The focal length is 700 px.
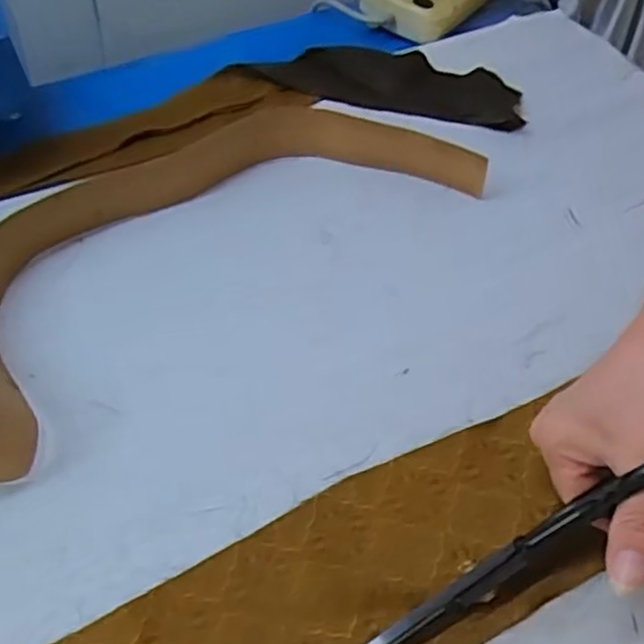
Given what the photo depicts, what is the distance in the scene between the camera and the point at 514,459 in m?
0.43

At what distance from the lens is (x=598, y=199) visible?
1.937ft

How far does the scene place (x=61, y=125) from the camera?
713 mm

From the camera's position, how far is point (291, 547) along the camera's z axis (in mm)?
393

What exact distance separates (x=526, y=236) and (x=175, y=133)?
1.068 ft

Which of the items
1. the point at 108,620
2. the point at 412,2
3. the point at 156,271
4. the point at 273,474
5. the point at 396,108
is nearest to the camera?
the point at 108,620

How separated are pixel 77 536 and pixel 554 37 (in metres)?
0.69

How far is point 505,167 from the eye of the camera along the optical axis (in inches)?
23.98

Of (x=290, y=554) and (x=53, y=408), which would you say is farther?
(x=53, y=408)

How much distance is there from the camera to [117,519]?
1.337 feet

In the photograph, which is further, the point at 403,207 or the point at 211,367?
the point at 403,207

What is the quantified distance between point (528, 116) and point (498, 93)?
38mm

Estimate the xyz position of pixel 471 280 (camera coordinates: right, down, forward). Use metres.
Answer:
(0.114, -0.031, 0.536)

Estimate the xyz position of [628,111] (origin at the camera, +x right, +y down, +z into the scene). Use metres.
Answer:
(0.282, -0.193, 0.654)

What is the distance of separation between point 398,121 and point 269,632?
1.537ft

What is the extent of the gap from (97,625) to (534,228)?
1.392ft

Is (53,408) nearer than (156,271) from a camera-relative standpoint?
Yes

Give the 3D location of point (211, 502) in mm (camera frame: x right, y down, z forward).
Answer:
(-66, 107, 415)

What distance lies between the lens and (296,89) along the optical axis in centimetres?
67.2

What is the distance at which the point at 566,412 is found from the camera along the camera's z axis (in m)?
0.36

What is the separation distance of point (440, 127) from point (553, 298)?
219 millimetres

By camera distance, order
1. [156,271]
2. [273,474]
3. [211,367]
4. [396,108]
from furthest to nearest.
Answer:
1. [396,108]
2. [156,271]
3. [211,367]
4. [273,474]

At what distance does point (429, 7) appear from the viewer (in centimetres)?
74.1
